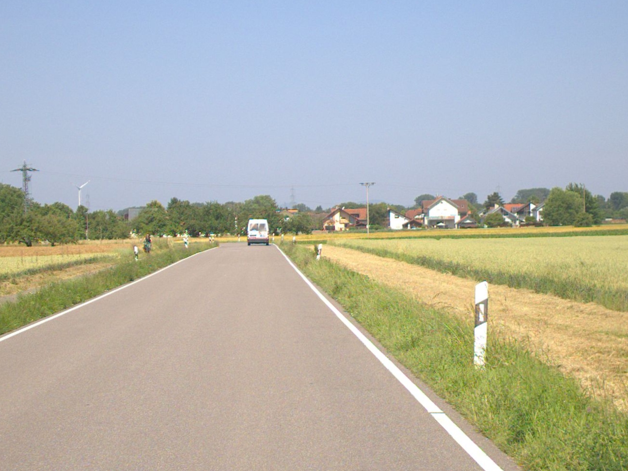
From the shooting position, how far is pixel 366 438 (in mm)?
12314

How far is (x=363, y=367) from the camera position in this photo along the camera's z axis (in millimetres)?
18570

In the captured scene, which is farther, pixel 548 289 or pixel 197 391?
pixel 548 289

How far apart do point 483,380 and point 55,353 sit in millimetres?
8269

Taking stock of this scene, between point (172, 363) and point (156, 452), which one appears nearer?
point (156, 452)

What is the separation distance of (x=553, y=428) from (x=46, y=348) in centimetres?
1319

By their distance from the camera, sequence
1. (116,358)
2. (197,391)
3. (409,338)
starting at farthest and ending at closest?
(409,338)
(116,358)
(197,391)

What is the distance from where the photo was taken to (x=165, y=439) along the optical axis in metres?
12.1

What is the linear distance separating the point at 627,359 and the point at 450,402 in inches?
404

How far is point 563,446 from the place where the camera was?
419 inches

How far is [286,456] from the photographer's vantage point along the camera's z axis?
11200 millimetres

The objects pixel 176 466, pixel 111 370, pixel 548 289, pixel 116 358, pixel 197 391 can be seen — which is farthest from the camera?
pixel 548 289

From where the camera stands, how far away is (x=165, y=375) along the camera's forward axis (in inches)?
690

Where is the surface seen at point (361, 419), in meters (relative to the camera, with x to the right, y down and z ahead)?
(0.39, 1.49, 13.51)

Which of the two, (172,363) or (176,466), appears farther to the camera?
(172,363)

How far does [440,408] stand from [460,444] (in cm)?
243

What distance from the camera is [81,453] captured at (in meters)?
11.5

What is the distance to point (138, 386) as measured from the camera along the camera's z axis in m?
16.5

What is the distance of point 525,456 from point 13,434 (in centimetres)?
408

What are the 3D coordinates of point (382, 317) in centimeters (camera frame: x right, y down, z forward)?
(113, 135, 2761)

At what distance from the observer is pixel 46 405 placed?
1498cm

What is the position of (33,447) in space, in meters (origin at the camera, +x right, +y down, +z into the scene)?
(-2.05, 1.54, 12.11)

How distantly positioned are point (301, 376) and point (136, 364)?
2.72 m
